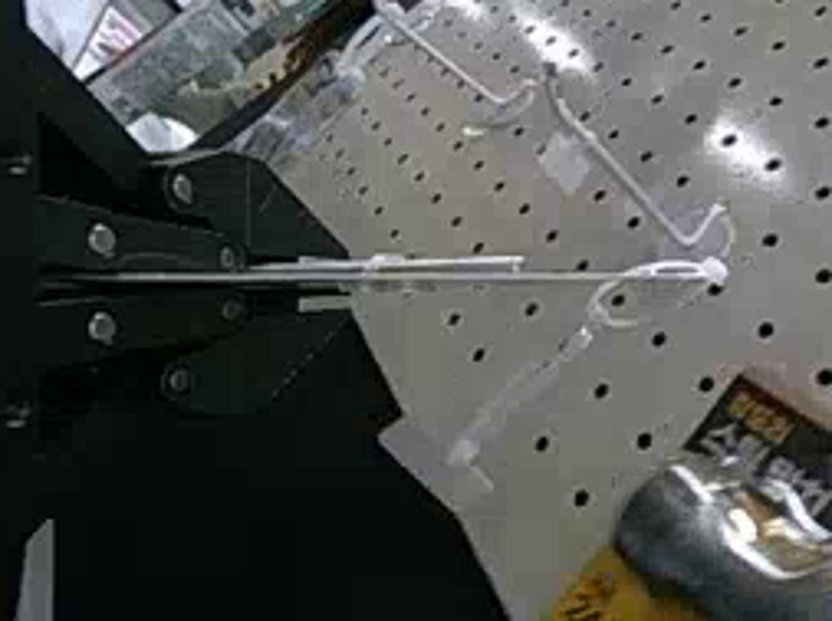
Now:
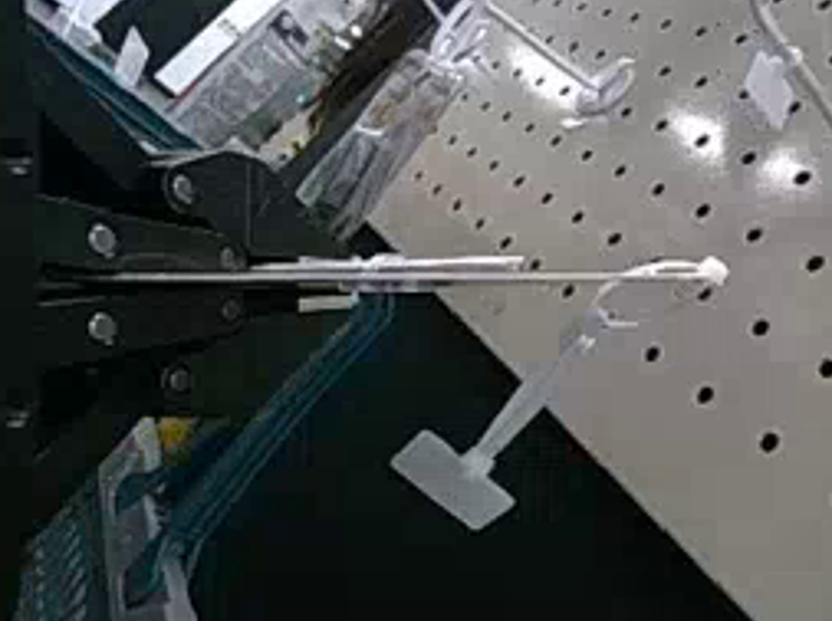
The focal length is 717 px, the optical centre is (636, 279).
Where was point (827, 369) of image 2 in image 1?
[600, 391]
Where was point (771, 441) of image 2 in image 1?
[542, 443]
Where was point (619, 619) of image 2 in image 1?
[401, 568]
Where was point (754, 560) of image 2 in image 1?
[504, 535]
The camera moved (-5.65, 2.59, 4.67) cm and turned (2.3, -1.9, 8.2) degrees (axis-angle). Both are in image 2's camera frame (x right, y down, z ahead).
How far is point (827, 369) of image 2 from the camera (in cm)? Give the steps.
Same point in image 1: (600, 391)
Lens distortion: small
With the camera's turn undone = (600, 391) rotated by (-2.3, 1.9, -8.2) degrees = (642, 423)
Parallax in x = 642 - 827 = -185 px
Pixels from centre = 642 - 636 = 6 px
Depth = (focal length * move right - pixels from centre * move ahead) / parallax = (717 * (-5.65) - 6 * 4.67) / (-185) = (-4051.05 - 28.02) / (-185) = -4079.07 / (-185) = 22.0 cm
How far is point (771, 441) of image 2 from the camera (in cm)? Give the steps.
Same point in image 1: (542, 443)
Lens distortion: small
With the camera's turn undone = (542, 443) rotated by (-2.3, 1.9, -8.2) degrees = (592, 483)
Parallax in x = 592 - 771 = -179 px
Pixels from centre = 592 - 636 = -44 px
Depth = (focal length * move right - pixels from centre * move ahead) / parallax = (717 * (-5.65) - (-44) * 4.67) / (-179) = (-4051.05 - (-205.48)) / (-179) = -3845.57 / (-179) = 21.5 cm
